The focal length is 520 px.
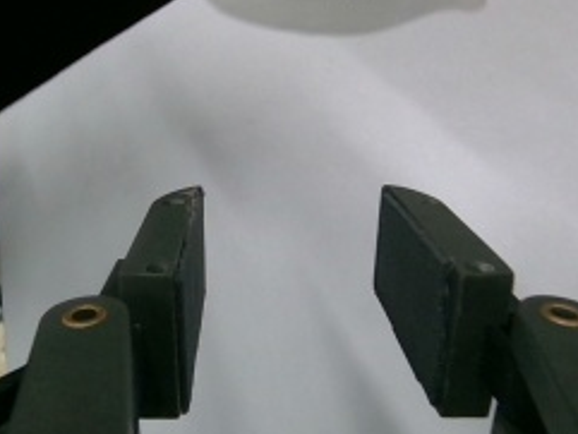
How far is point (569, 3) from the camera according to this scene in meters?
0.24

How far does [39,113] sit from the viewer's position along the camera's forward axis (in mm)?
360

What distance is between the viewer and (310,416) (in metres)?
0.17

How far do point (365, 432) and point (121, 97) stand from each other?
26.1 centimetres

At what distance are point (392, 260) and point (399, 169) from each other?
127 mm

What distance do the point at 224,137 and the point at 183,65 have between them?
3.43 inches

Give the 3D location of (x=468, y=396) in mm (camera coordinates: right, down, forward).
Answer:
(26, 26, 77)

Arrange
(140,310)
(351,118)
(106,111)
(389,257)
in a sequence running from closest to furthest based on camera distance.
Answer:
1. (140,310)
2. (389,257)
3. (351,118)
4. (106,111)

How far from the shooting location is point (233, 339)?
0.20 m

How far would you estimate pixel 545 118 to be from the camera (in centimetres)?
20.8

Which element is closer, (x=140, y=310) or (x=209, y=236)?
(x=140, y=310)

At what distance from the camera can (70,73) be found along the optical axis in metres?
0.38

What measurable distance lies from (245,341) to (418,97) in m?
0.13

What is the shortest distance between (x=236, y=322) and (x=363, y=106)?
11.8 cm

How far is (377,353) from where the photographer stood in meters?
0.17

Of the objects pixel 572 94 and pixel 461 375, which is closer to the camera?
pixel 461 375

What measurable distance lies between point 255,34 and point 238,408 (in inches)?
9.02

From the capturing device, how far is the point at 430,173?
210mm

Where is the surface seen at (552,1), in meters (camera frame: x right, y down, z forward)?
(0.122, -0.101, 0.247)

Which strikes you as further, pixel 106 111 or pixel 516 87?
pixel 106 111

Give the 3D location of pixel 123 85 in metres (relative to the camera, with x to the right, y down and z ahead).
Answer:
(-0.112, -0.089, 0.341)

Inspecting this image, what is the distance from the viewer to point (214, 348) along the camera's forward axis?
0.20 m

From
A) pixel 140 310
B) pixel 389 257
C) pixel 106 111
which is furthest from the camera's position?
pixel 106 111
